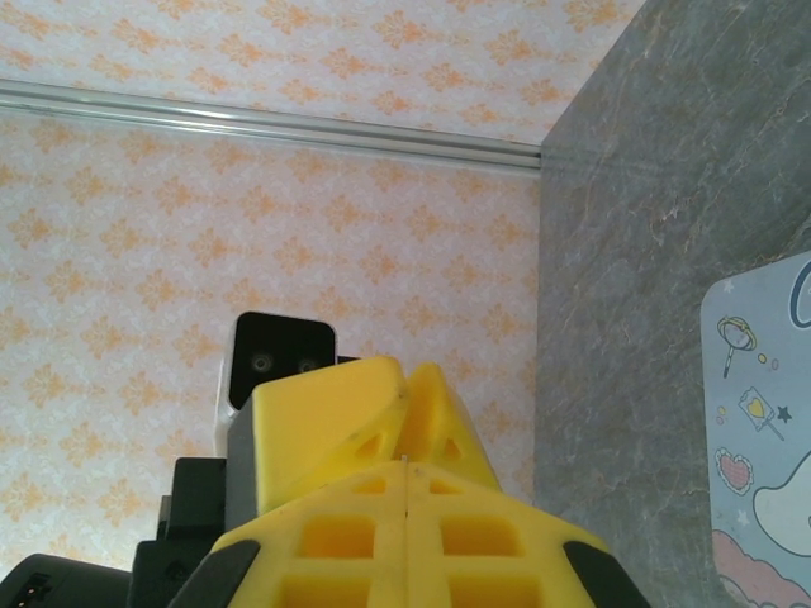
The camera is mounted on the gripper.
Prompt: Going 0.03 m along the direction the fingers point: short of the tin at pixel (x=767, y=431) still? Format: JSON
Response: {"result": true}

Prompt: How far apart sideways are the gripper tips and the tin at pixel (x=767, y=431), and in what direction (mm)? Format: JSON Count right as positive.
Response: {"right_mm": 132}

